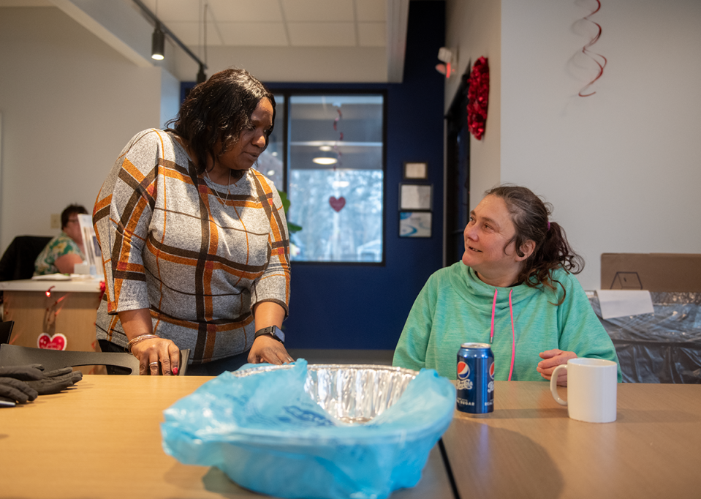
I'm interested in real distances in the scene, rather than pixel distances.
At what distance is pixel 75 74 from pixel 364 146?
2.64 metres

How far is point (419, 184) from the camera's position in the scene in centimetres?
476

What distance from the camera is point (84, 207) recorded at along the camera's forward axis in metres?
4.33

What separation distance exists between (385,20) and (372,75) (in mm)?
544

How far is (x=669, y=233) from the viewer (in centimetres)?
219

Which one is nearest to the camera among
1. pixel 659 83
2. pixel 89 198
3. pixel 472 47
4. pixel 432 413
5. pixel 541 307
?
pixel 432 413

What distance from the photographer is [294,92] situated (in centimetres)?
485

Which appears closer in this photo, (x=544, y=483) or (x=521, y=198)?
(x=544, y=483)

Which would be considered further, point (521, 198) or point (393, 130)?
point (393, 130)

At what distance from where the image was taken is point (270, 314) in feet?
4.46

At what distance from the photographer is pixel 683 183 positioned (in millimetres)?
2182

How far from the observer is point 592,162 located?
2.19 m

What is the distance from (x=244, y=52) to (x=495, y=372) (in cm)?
431

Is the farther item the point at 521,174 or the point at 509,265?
the point at 521,174

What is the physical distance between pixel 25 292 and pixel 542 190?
261 centimetres

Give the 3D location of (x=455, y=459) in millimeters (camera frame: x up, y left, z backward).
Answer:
(-273, -136, -678)

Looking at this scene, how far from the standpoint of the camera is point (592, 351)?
1.27 metres

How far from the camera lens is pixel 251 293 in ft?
4.79

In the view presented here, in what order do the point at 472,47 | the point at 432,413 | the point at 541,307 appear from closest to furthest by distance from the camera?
the point at 432,413
the point at 541,307
the point at 472,47

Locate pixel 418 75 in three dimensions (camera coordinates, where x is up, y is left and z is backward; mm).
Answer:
(1584, -620, -4758)

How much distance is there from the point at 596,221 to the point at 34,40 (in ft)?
16.0

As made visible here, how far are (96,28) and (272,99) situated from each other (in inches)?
120

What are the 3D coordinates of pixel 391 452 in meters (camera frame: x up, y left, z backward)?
(-0.20, -0.04, -0.52)
